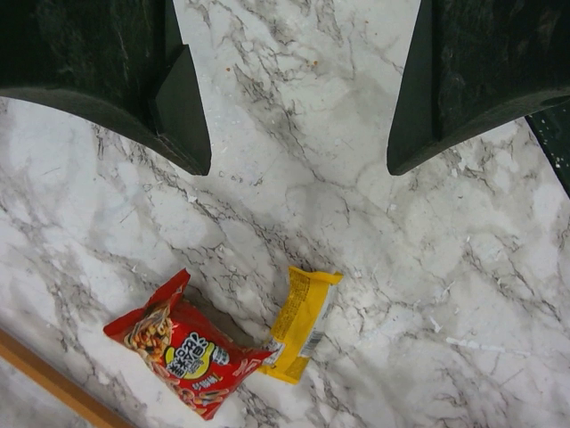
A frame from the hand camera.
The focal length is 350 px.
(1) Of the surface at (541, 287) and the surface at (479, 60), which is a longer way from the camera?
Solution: surface at (541, 287)
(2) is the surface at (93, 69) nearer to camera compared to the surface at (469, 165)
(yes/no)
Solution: Yes
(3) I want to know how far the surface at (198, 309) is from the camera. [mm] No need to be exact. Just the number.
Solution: 316
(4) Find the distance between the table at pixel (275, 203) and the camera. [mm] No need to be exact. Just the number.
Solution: 338
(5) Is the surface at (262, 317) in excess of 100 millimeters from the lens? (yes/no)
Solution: Yes
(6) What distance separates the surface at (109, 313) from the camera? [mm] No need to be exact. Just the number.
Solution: 348
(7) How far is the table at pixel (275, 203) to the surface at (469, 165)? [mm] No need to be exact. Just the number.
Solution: 191
